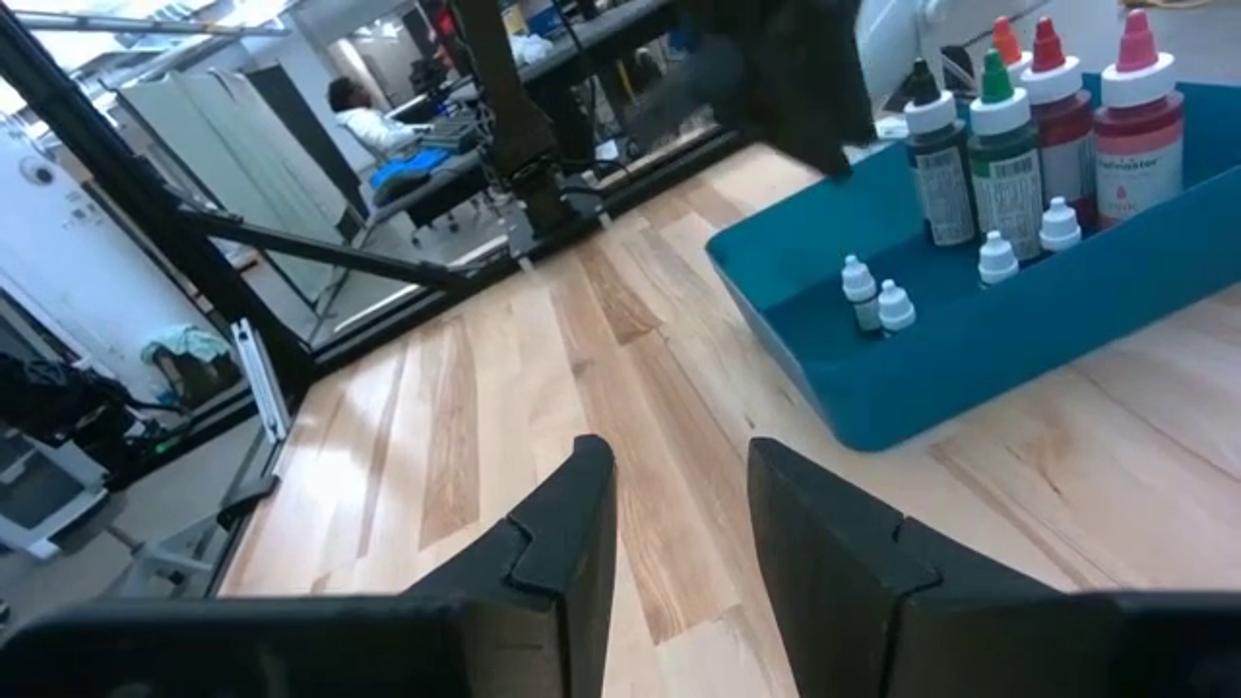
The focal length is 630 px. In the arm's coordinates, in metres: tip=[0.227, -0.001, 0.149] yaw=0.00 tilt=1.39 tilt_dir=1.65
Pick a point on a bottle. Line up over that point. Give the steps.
Bottle: at (1139, 119)
Going straight down, the gripper lands: below the image
Gap right in the image ≈ 0.223 m
Gap up in the image ≈ 0.228 m
Image right, in the arm's axes = (cos(yaw), sin(yaw)) = (cos(0.00), sin(0.00)) = (1.000, 0.000)
Image up, in the arm's axes = (-sin(yaw), cos(yaw)) = (0.000, 1.000)
Move = gap right × image right + gap up × image up = 0.223 × (1.000, 0.000) + 0.228 × (0.000, 1.000) = (0.223, 0.228) m
New position = tip + move = (0.227, -0.001) + (0.223, 0.228) = (0.450, 0.227) m
Distance to move = √(0.223² + 0.228²) = 0.319 m
Lined up already (within 0.02 m)? 0.319 ≥ 0.02, so no
